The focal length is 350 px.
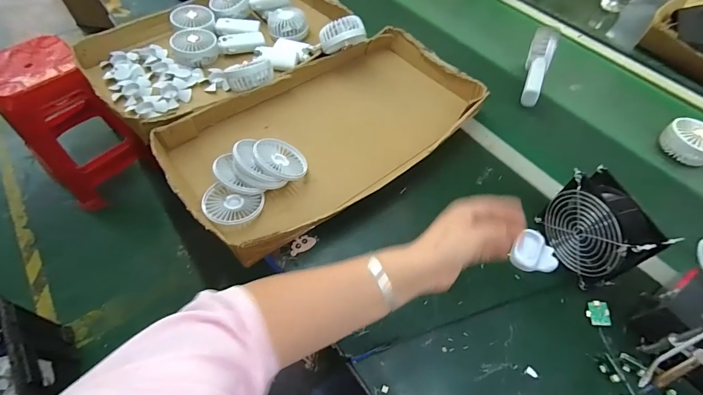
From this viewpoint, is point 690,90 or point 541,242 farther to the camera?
point 690,90

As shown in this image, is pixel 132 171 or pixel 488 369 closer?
pixel 488 369

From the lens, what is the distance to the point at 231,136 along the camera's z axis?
2.014ft

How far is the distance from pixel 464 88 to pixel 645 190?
37.0cm

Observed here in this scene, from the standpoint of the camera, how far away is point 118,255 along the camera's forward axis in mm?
1253

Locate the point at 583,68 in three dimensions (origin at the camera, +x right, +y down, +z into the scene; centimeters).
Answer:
(50.2, -27.9, 75.9)

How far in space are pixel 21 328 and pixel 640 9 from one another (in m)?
1.776

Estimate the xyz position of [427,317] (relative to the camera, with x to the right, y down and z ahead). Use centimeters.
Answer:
(9.8, 15.6, 45.3)

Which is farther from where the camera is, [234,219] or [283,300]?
[234,219]

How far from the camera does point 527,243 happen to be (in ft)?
1.671

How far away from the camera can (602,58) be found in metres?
0.775

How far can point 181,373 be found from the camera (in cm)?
24.0

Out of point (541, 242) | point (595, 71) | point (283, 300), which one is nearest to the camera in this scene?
point (283, 300)

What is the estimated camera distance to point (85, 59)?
690 mm

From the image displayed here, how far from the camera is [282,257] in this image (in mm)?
496

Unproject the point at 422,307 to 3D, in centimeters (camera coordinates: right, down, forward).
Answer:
(9.4, 14.5, 46.2)

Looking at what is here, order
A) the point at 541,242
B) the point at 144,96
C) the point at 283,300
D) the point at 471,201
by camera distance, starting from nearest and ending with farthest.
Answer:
the point at 283,300 → the point at 471,201 → the point at 541,242 → the point at 144,96

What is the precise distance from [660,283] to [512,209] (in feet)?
0.847

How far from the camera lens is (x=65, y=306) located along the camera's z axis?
1123 mm

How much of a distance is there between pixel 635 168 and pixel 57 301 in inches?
62.31

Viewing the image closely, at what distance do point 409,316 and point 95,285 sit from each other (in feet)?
3.907

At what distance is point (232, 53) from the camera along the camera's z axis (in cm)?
73.9

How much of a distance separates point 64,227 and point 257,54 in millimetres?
1055
